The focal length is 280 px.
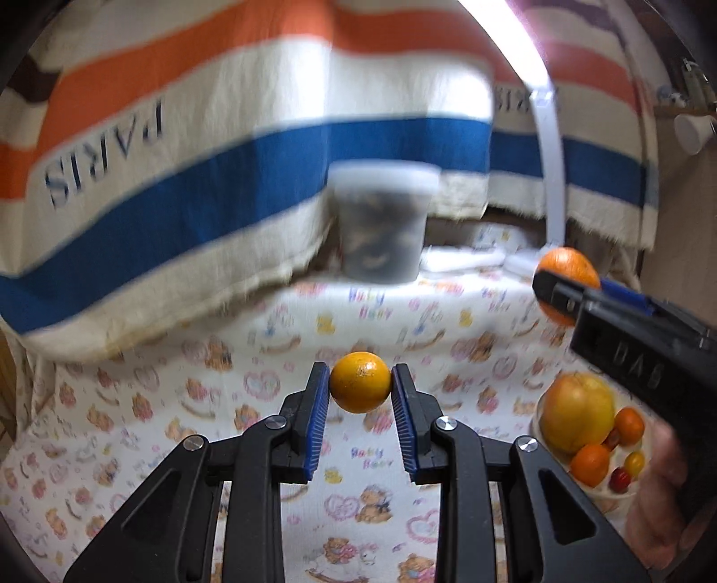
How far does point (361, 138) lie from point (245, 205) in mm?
162

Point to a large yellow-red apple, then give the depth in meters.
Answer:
(577, 413), 0.177 meters

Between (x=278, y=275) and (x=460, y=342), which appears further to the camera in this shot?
(x=460, y=342)

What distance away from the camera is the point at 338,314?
0.231 meters

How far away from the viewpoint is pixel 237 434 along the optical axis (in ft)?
0.780

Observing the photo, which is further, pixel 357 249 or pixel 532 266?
pixel 532 266

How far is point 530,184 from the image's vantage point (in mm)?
297

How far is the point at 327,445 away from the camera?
24.2cm

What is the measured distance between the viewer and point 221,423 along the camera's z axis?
0.238m

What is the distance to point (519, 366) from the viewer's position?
28.6 cm

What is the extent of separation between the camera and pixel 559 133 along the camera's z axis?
0.198 m

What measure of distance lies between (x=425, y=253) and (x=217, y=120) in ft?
0.787

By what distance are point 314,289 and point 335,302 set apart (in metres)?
0.022

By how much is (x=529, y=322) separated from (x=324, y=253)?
25.1cm

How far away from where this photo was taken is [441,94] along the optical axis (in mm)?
217

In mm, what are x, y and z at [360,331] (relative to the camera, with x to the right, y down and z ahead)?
(4, 27, 238)

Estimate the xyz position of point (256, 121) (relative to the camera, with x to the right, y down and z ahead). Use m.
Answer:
(-0.069, -0.123, 0.153)

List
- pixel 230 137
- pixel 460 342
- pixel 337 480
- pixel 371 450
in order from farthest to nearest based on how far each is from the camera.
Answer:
pixel 460 342 > pixel 371 450 > pixel 337 480 > pixel 230 137
